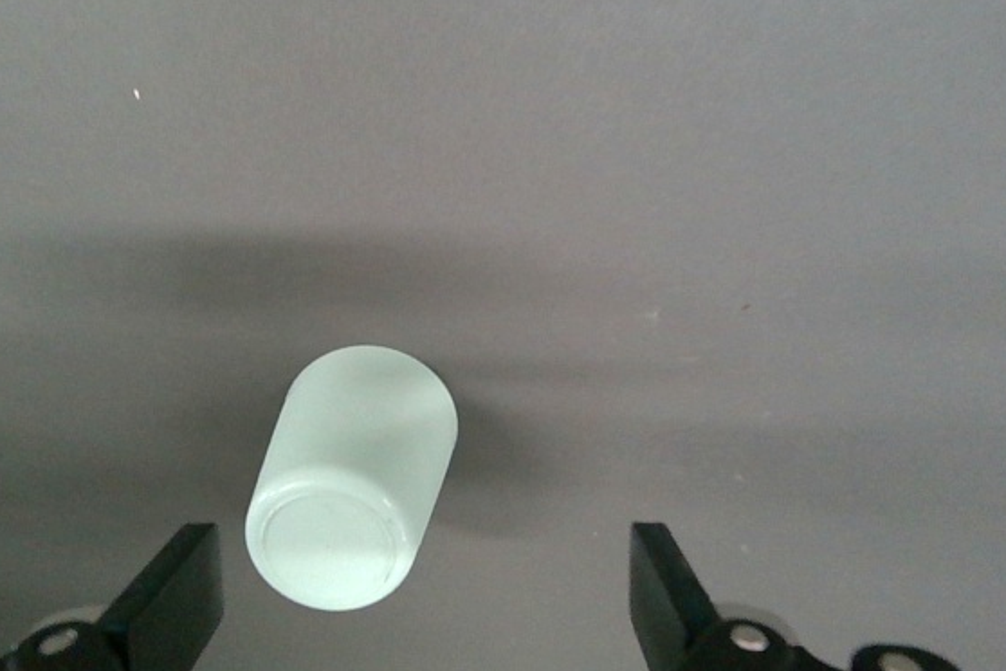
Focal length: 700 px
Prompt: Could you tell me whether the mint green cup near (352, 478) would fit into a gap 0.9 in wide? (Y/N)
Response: N

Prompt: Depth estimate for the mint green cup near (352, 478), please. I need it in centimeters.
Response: About 20 cm from the camera.

